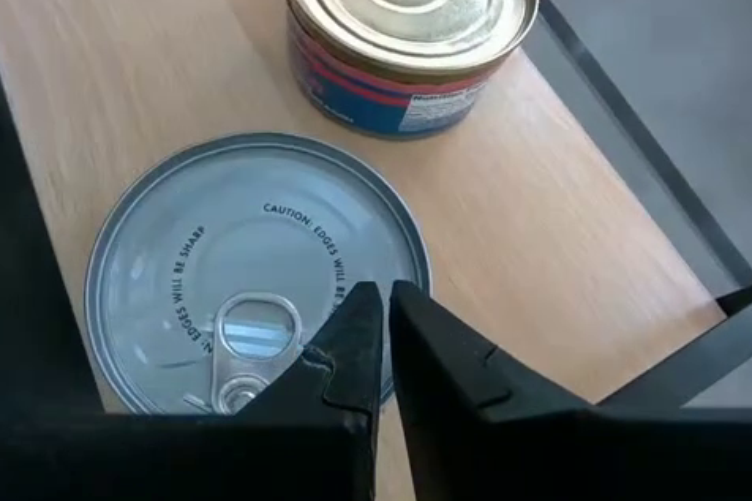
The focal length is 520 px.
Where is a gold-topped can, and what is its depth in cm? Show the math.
Location: (413, 10)
Edges: (289, 38), (522, 38)
Size in pixels = 522 - 289 = 233 px
Actual size ~ 7.5 cm
Distance from the camera = focal length * actual size / size in pixels = 520 * 7.5 / 233 = 16.7 cm
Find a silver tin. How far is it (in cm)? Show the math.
Location: (261, 222)
Edges: (93, 350), (378, 175)
Size in pixels = sqrt((378 - 93)**2 + (350 - 175)**2) = 334 px
Actual size ~ 8.3 cm
Distance from the camera = focal length * actual size / size in pixels = 520 * 8.3 / 334 = 12.9 cm
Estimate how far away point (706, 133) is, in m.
1.30
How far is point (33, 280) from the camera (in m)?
0.16
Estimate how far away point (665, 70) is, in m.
1.37
